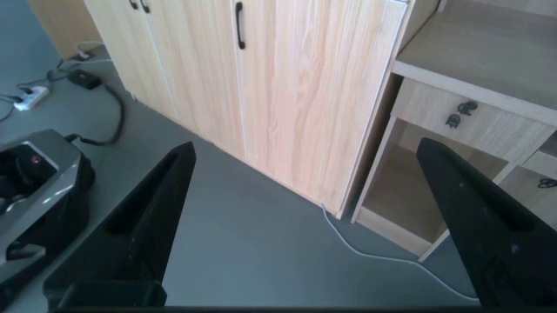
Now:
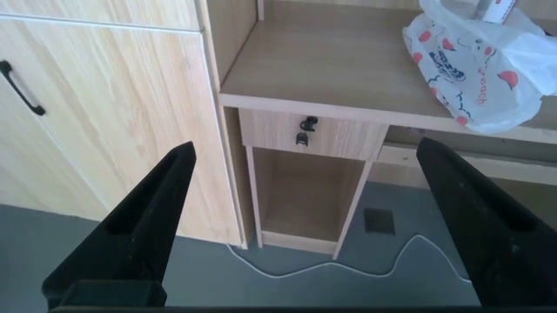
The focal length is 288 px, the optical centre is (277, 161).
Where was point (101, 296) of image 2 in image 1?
on the gripper
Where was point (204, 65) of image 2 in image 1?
[395, 32]
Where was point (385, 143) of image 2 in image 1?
[541, 149]
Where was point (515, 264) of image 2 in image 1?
on the gripper
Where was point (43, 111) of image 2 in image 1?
[243, 46]
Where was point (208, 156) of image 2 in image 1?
[355, 116]
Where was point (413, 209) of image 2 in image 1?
hidden
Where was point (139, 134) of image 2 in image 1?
[306, 82]
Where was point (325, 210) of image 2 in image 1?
[428, 211]
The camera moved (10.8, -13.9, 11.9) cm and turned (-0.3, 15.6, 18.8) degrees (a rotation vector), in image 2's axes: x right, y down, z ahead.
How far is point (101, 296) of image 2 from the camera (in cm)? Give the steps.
In image 1: it moves with the camera, so can't triangulate
Depth by eye ≈ 6.5 cm
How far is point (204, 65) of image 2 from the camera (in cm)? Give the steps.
In image 1: (395, 32)
Lens distortion: small
Without the rotation = (395, 32) rotated by (0.3, -15.6, -18.8) degrees = (268, 19)
Parallax in x = 268 - 204 = 64 px
Pixels from centre = 268 - 277 = -9 px
Depth = (focal length × move right - pixels from centre × move ahead) / parallax = (288 × 10.8 - (-9) × 11.9) / 64 = (3110.4 - (-107.1)) / 64 = 3217.5 / 64 = 50.3 cm
